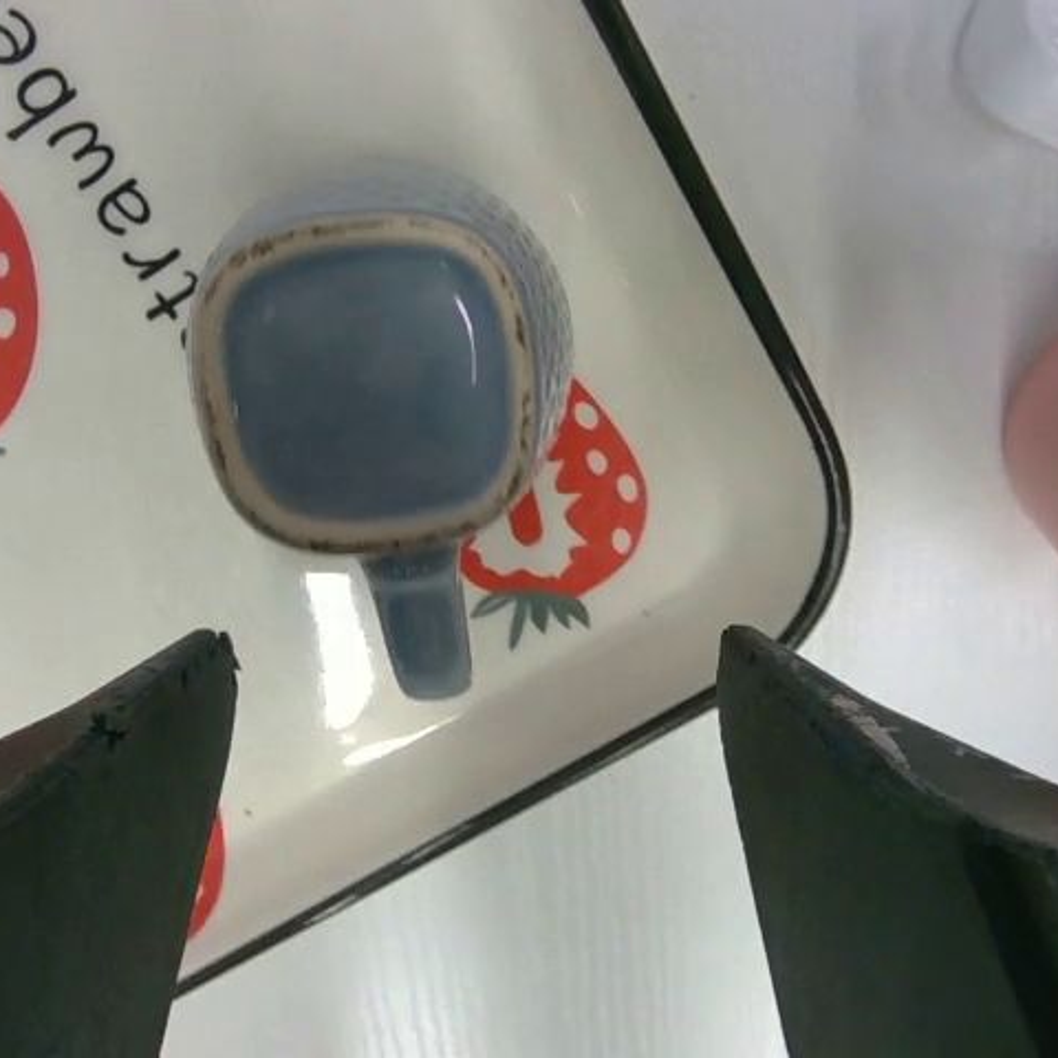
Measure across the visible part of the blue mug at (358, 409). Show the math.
Actual size ≈ 4.6 cm
Edges: (189, 351), (535, 470)
Size in the image = √((535 − 189)² + (470 − 351)²) = 366 px
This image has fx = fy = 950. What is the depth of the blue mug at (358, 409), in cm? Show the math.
Depth = focal length × actual size ÷ size in the image = 950 × 4.6 ÷ 366 = 11.9 cm
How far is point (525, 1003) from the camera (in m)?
0.25
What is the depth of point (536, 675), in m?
0.22
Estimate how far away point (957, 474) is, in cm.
21.8
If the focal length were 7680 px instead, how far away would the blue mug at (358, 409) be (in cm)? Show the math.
Depth = focal length × actual size ÷ size in the image = 7680 × 4.6 ÷ 366 = 96.5 cm
